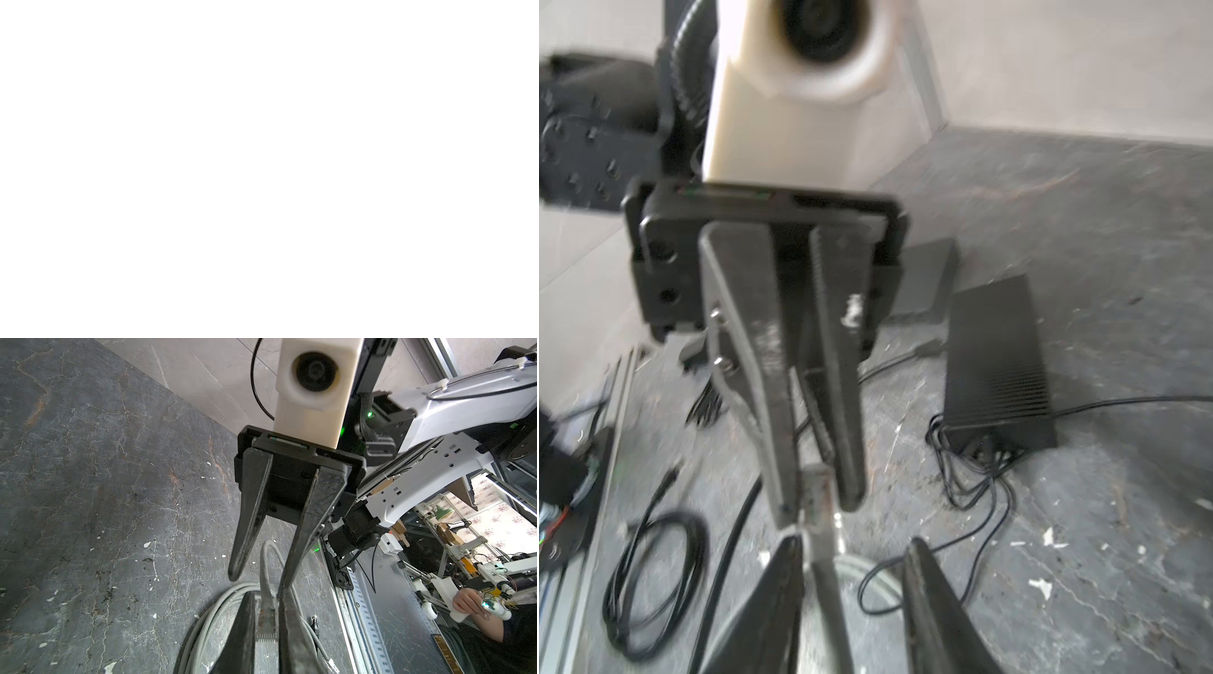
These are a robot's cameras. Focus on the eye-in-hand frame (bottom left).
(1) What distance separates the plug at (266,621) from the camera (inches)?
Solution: It's roughly 3.0 in from the lens.
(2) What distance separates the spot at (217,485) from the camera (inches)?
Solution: It's roughly 14.8 in from the lens.
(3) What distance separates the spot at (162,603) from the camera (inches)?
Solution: It's roughly 8.2 in from the lens.
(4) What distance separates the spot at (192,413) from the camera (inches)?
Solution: It's roughly 18.6 in from the lens.
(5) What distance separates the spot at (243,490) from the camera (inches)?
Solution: It's roughly 4.7 in from the lens.
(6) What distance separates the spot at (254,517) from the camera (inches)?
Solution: It's roughly 4.5 in from the lens.
